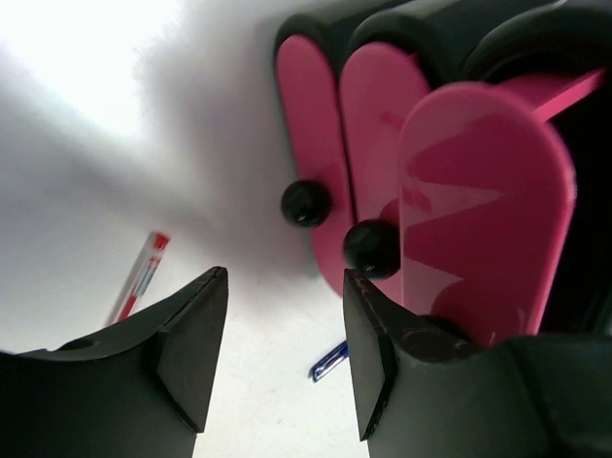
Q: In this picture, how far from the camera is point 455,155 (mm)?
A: 117 millimetres.
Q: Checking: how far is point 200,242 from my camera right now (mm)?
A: 237 millimetres.
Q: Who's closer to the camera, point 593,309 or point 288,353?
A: Point 593,309.
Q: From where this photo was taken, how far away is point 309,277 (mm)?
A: 309 millimetres.
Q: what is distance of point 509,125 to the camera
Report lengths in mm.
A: 98 millimetres.
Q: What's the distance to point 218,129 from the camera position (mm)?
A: 215 millimetres.
